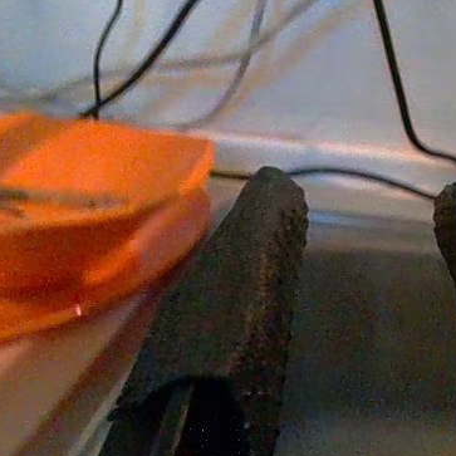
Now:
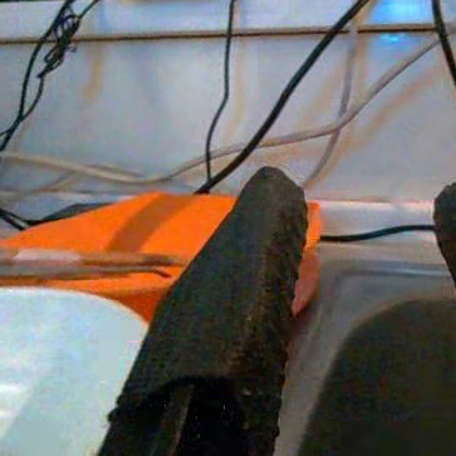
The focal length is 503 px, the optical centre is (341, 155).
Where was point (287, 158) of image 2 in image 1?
[188, 84]
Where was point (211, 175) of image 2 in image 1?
[100, 96]
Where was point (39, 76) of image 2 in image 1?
out of view
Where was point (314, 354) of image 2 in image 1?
hidden
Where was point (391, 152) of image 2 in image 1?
[305, 87]
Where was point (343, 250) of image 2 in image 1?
hidden
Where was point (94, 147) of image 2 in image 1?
out of view
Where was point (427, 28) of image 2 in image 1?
out of view
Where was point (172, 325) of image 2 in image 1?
on the gripper
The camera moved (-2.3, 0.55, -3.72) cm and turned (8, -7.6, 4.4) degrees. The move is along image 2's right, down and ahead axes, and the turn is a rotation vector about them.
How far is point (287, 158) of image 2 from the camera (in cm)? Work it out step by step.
Match in image 1: (188, 84)
Lens distortion: small
With the camera's turn undone = (188, 84) rotated by (-8, 7.6, -4.4) degrees = (257, 165)
Disparity in x = 257 − 287 = -30 px
Pixels from centre = 257 − 341 = -84 px
Depth = (focal length × move right − pixels from centre × move ahead) ÷ disparity = (503 × (-2.3) − (-84) × (-3.72)) ÷ (-30) = (-1156.9 − 312.48) ÷ (-30) = -1469.38 ÷ (-30) = 49.0 cm
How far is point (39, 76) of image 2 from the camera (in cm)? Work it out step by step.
Match in image 1: out of view, so can't triangulate
Estimated depth ≈ 44.8 cm
